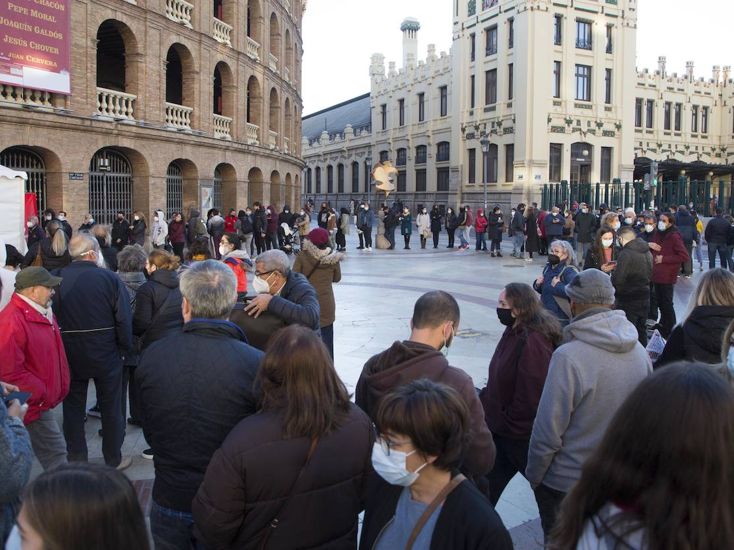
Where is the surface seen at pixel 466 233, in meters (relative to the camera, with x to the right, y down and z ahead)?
(4.53, -1.91, 29.54)

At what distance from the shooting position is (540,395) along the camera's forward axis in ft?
12.5

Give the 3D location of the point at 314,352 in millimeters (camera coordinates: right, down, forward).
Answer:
(-220, 329, 2761)

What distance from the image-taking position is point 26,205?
17.2m

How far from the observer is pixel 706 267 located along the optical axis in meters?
19.0

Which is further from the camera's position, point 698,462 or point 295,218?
point 295,218

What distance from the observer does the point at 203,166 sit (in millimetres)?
24523

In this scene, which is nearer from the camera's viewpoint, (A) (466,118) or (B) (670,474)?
(B) (670,474)

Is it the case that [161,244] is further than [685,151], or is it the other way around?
[685,151]

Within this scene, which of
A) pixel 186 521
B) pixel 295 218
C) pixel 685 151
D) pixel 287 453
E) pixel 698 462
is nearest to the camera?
pixel 698 462

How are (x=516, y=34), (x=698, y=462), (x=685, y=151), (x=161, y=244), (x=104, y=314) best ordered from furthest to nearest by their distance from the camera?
(x=685, y=151), (x=516, y=34), (x=161, y=244), (x=104, y=314), (x=698, y=462)

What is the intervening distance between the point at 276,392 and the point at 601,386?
1.71 metres

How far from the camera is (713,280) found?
4.47 meters

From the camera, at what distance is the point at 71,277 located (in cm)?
516

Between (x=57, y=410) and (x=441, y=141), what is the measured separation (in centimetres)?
4120

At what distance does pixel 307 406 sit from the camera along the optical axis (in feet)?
8.76

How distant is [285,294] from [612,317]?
110 inches

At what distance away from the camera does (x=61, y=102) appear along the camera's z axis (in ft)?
62.0

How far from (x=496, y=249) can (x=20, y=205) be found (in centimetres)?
1586

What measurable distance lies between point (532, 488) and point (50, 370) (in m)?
3.32

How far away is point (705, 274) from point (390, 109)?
49296 mm

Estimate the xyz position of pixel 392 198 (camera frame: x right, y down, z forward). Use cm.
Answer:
(204, -612, 5159)

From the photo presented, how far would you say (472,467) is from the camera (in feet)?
10.1
